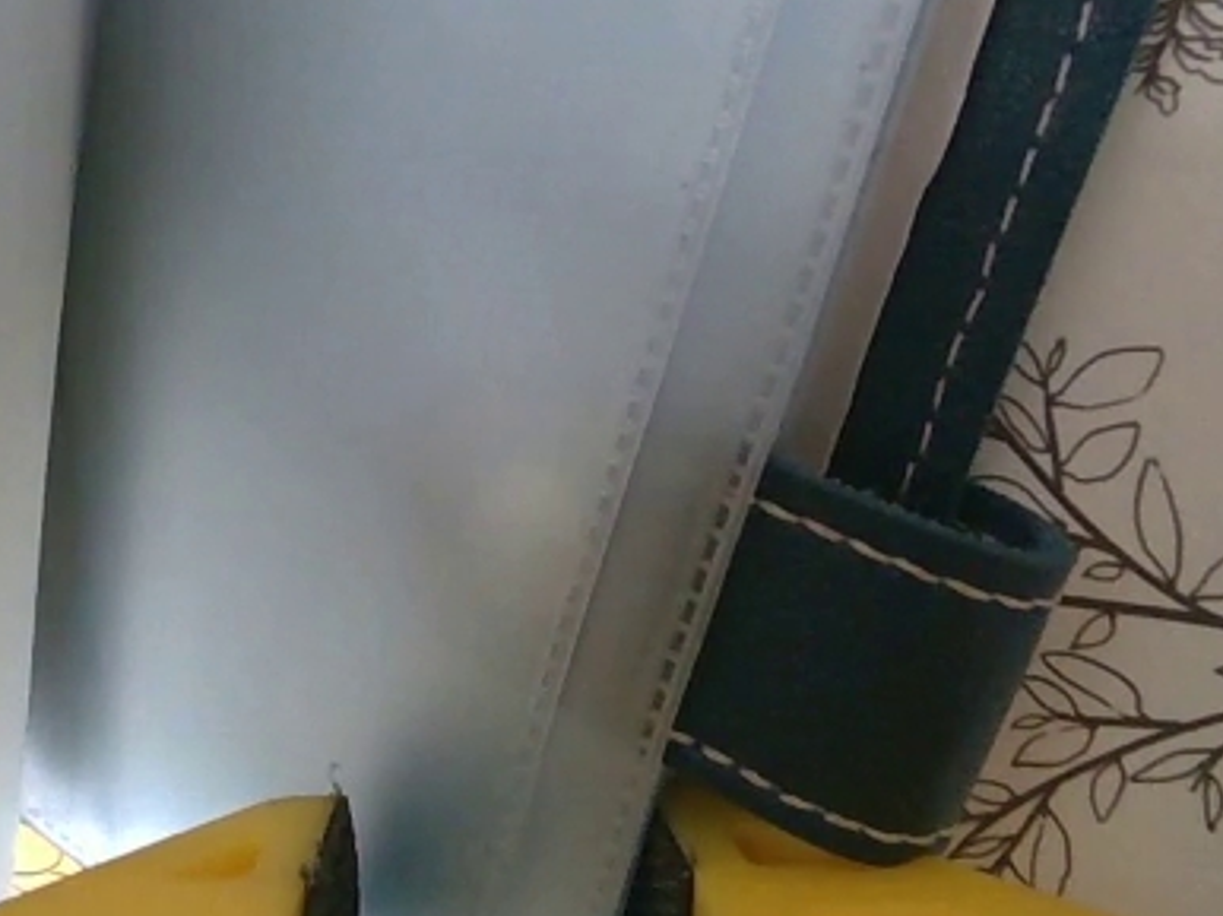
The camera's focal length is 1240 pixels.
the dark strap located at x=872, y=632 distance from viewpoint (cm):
7.2
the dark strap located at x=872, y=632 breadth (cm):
1.8
